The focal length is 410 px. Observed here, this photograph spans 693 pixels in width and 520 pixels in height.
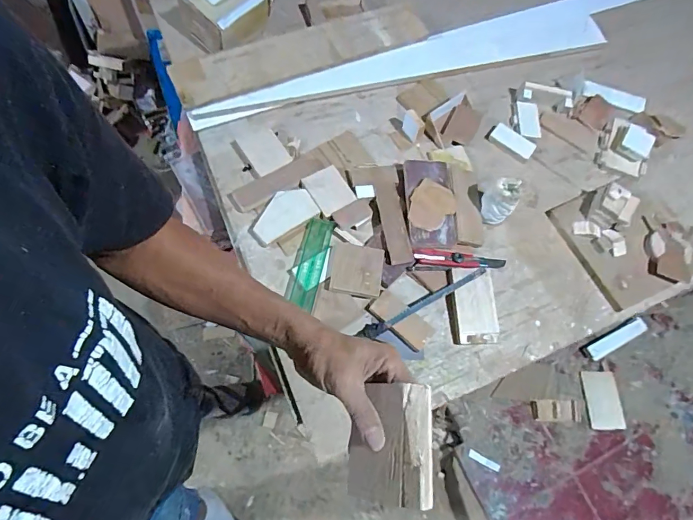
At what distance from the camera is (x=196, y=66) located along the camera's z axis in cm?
87.8

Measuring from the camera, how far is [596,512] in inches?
46.81

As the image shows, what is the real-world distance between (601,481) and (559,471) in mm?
128

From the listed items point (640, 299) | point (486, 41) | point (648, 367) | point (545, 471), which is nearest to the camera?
point (640, 299)

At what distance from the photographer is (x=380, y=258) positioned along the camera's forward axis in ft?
2.563

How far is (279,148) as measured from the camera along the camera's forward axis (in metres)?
0.860

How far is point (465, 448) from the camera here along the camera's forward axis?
1.241m

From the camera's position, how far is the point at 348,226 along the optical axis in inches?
32.15

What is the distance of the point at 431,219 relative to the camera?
0.812 m

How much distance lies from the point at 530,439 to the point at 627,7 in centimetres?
127.1

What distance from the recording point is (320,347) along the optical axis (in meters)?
0.380

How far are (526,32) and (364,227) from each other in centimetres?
69.8

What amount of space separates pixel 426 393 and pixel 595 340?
1.294 metres

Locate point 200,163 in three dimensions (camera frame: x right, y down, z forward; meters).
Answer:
(-0.321, -0.211, 0.907)

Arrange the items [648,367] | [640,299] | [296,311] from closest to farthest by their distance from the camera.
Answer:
[296,311]
[640,299]
[648,367]

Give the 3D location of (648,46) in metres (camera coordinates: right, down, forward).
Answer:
(0.814, -0.575, 1.114)

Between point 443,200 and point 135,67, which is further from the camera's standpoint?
point 135,67

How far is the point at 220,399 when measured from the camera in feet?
4.347

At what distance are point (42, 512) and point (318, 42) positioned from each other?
3.095ft

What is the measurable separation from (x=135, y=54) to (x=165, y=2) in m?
0.623

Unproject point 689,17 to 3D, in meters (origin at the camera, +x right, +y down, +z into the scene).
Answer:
(0.974, -0.689, 1.173)

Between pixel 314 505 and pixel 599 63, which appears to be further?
pixel 314 505

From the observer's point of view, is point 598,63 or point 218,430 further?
point 218,430
